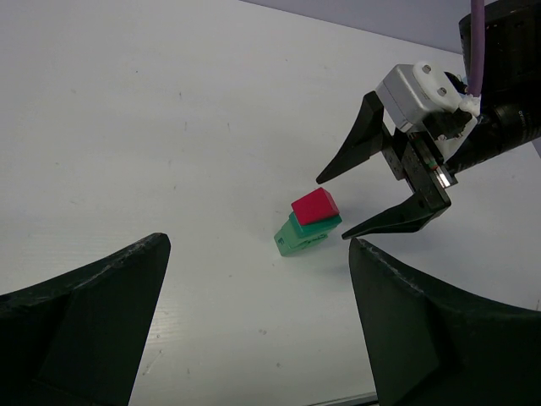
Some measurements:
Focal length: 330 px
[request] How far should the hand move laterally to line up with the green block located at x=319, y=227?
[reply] 0.063 m to the right
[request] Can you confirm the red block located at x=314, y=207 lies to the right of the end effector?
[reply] yes
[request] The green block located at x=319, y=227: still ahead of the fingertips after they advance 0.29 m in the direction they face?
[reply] no
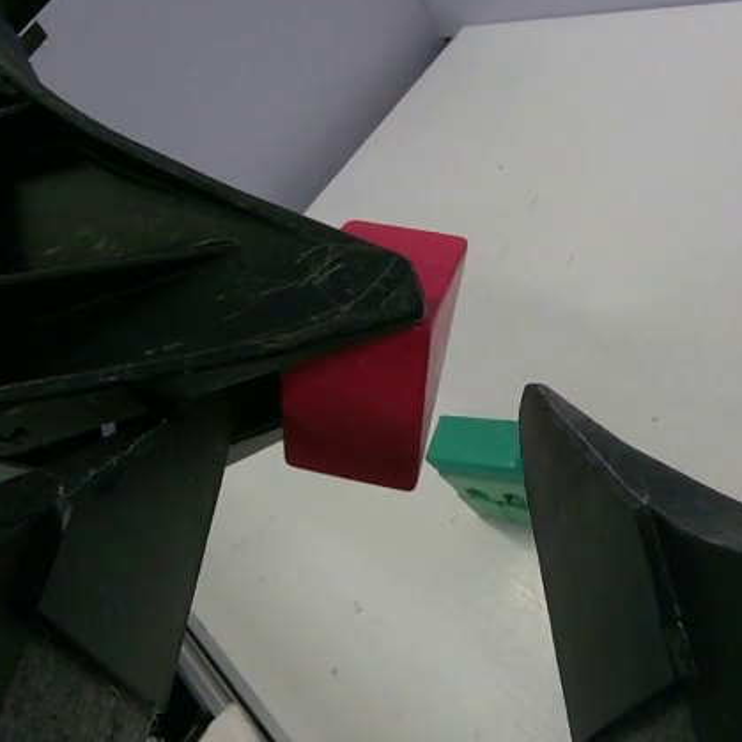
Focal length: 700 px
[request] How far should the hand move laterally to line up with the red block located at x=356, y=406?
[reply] 0.002 m to the left
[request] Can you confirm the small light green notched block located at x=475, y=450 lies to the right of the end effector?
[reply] yes
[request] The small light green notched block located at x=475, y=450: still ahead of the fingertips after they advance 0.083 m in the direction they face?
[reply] yes
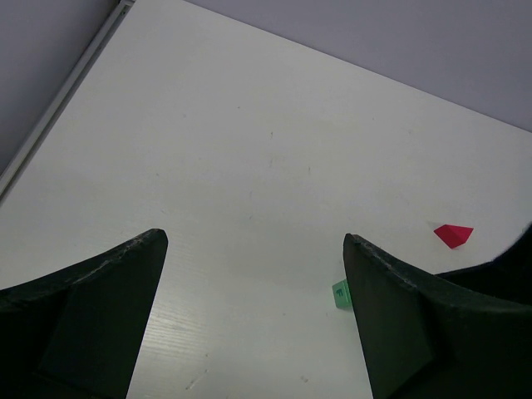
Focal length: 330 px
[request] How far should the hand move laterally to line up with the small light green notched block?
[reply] 0.104 m to the right
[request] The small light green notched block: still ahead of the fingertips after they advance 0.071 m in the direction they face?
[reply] yes
